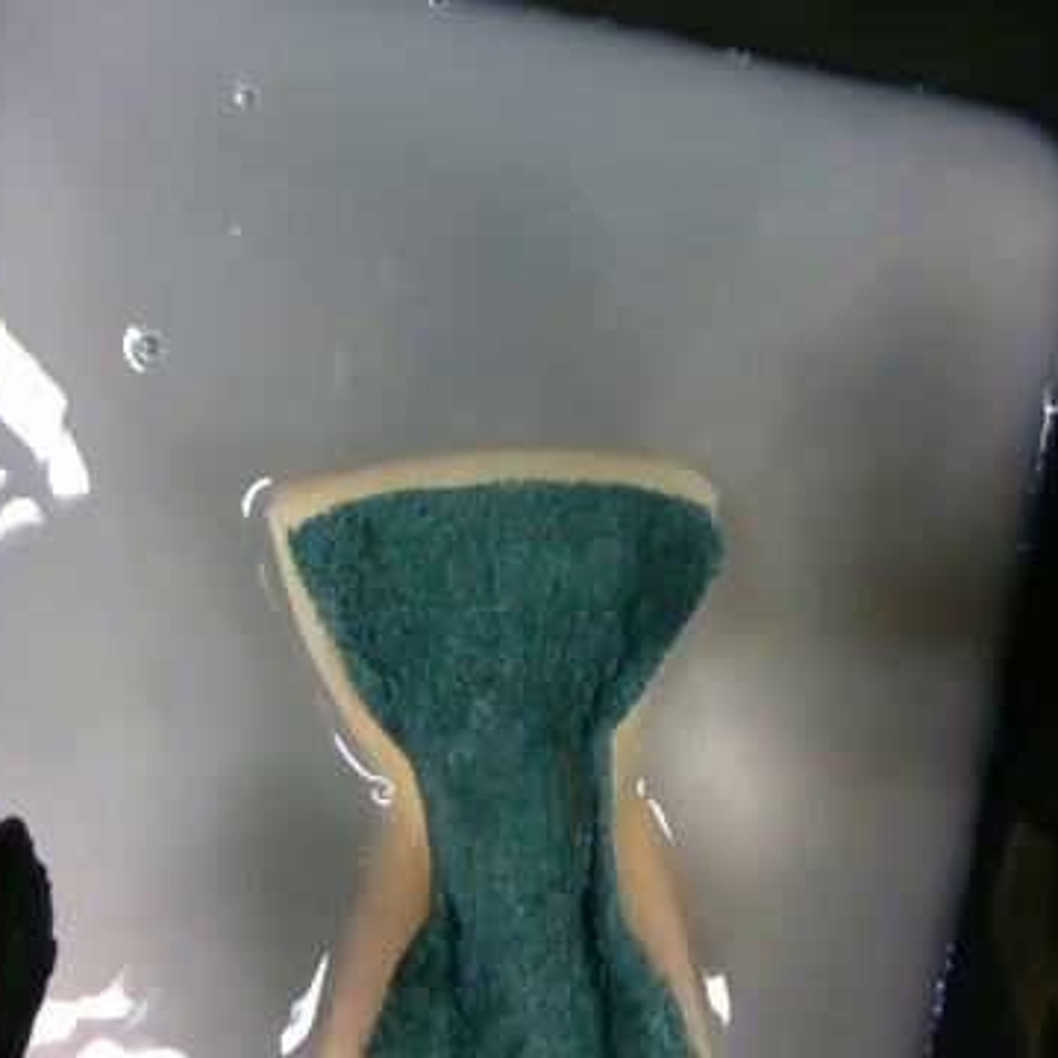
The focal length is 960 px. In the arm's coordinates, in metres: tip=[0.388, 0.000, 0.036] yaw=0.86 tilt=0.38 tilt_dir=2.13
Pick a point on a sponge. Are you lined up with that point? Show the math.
Sponge: at (501, 736)
Spot straight below the gripper: (505, 827)
Gap right in the image ≈ -0.001 m
Gap up in the image ≈ 0.010 m
Image right, in the arm's axes = (cos(yaw), sin(yaw)) = (cos(0.86), sin(0.86)) = (0.652, 0.758)
Image up, in the arm's axes = (-sin(yaw), cos(yaw)) = (-0.758, 0.652)
Move = gap right · image right + gap up · image up = -0.001 · (0.652, 0.758) + 0.010 · (-0.758, 0.652) = (-0.008, 0.006) m
New position = tip + move = (0.388, 0.000) + (-0.008, 0.006) = (0.380, 0.006) m
Distance to move = √((-0.008)² + 0.006²) = 0.010 m
Lined up (within 0.02 m)? 0.010 < 0.02, so yes
